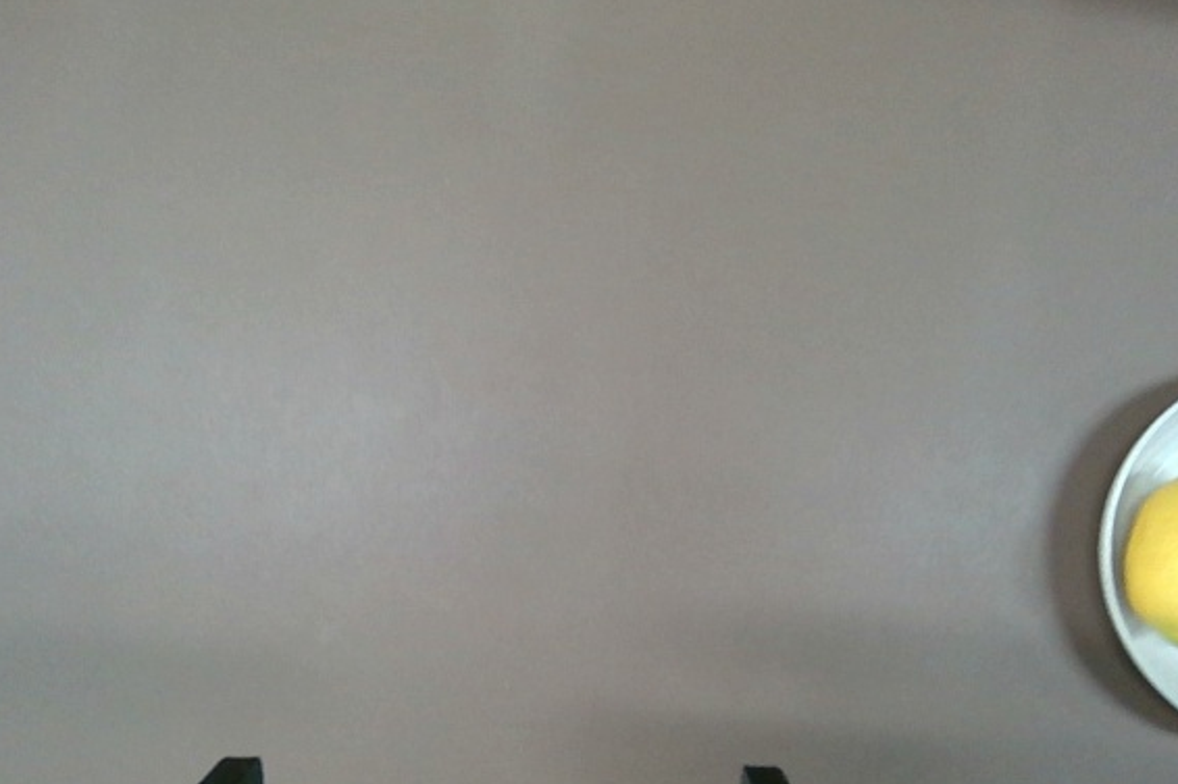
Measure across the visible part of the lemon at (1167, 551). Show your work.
Real size ≈ 7.5 cm
Endpoints: (1167, 483), (1167, 639)
Size in the image = 639 - 483 = 156 px
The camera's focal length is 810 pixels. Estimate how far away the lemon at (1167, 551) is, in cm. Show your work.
Depth = focal length · real size / size in the image = 810 · 7.5 / 156 = 38.9 cm
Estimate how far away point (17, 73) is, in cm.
44.7
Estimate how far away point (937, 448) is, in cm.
43.3
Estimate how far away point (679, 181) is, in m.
0.440
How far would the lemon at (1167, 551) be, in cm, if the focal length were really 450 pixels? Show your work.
Depth = focal length · real size / size in the image = 450 · 7.5 / 156 = 21.6 cm
